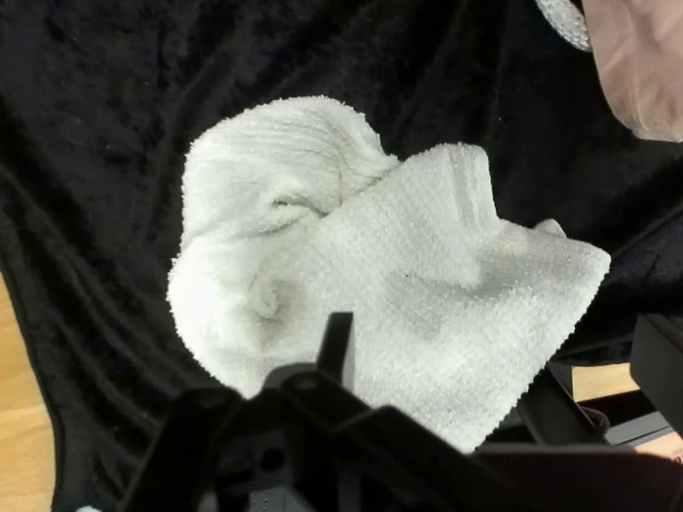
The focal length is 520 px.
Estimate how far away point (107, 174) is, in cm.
26.3
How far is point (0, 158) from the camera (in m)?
0.254
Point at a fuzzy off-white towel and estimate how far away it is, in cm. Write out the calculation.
Pixel: (333, 228)
Endpoints: (183, 213), (565, 338)
Size in the image = √((565 - 183)² + (338 - 213)²) = 402 px
Real size ≈ 20.7 cm
Distance = focal length · real size / size in the image = 520 · 20.7 / 402 = 26.8 cm
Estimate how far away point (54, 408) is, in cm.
29.1
